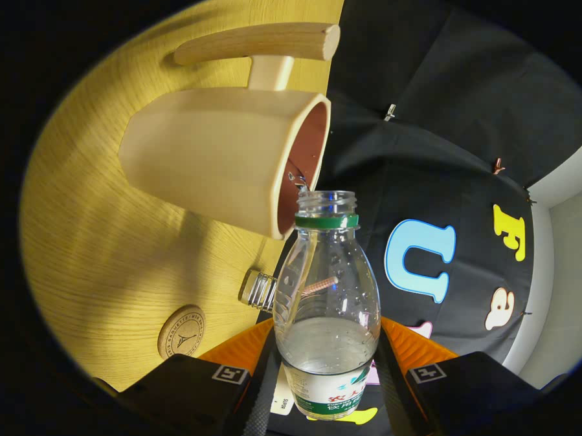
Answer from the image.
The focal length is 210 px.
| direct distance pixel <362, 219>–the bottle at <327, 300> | 680 mm |
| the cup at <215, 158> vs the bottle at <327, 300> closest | The cup |
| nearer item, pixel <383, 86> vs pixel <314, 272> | Pixel <314, 272> |
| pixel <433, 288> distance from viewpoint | 591 mm |
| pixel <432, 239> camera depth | 668 mm |
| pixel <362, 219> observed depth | 725 mm |
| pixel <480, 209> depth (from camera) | 700 mm |
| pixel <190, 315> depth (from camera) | 213 mm |
